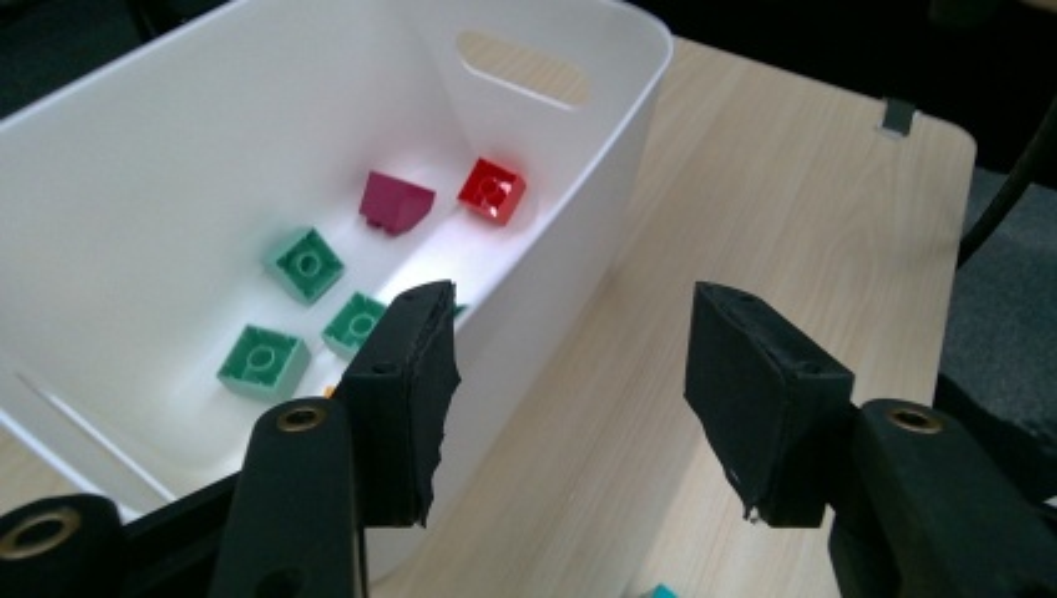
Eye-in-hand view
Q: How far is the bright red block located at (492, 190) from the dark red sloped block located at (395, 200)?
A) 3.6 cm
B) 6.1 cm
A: B
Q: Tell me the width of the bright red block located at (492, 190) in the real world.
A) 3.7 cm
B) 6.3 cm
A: A
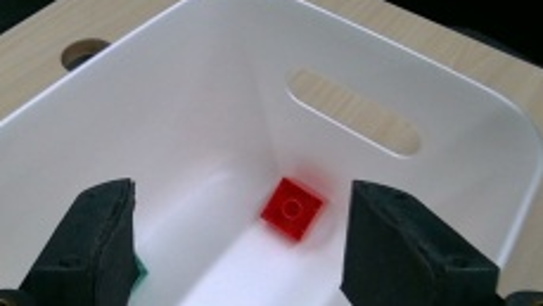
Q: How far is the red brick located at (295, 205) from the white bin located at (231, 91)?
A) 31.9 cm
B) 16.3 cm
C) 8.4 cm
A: C
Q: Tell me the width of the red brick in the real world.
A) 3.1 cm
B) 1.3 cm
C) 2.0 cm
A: A
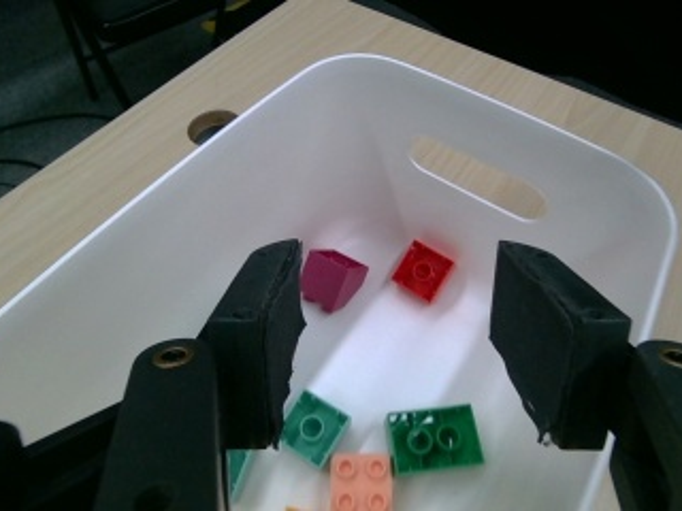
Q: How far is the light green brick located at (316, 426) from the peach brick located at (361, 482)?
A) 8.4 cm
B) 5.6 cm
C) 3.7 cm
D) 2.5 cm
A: C
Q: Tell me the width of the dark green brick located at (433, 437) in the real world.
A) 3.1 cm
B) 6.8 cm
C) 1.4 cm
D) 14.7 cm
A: A
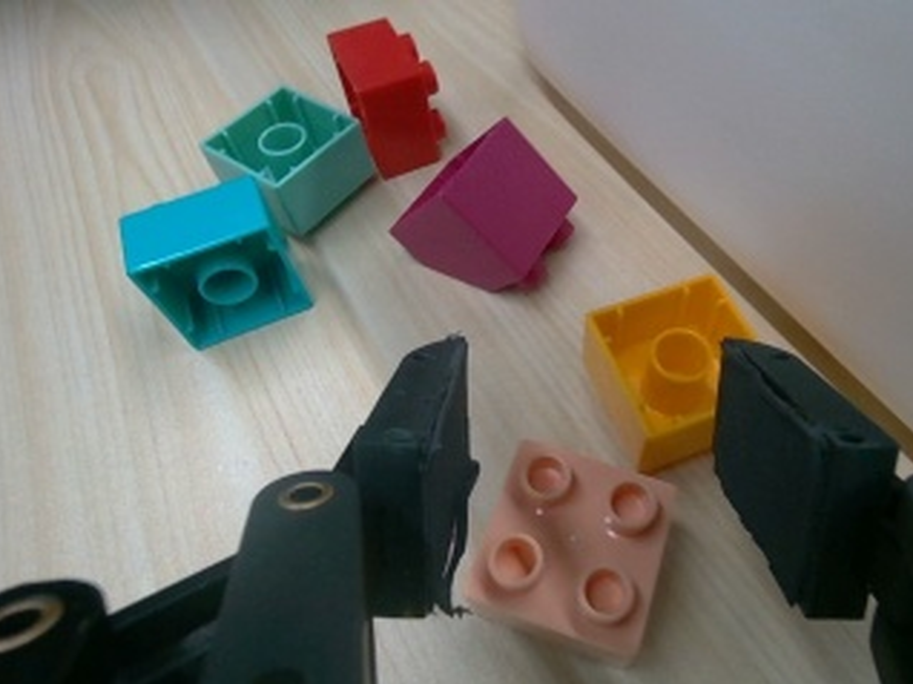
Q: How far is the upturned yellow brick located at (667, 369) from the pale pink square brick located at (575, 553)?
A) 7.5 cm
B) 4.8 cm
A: B
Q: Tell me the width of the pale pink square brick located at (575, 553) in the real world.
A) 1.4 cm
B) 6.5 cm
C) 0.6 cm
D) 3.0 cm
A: D
